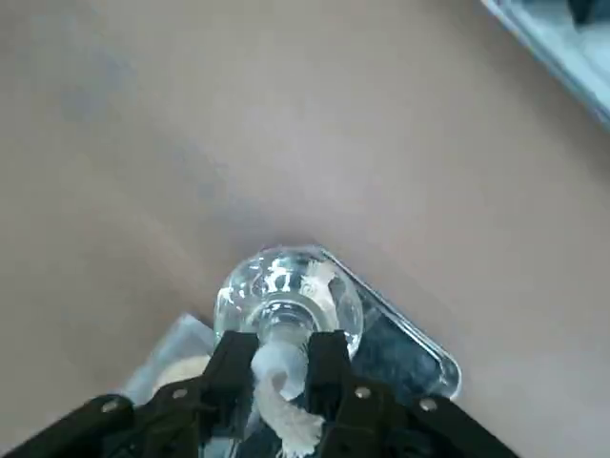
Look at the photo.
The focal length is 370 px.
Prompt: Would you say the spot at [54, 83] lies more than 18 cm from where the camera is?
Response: Yes

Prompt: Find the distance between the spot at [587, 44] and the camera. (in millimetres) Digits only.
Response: 353

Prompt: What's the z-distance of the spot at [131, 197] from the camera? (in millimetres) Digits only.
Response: 368

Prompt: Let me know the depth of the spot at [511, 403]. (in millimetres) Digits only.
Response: 361

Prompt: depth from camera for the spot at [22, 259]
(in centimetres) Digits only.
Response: 37.4

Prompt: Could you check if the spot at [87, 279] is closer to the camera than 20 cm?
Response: No

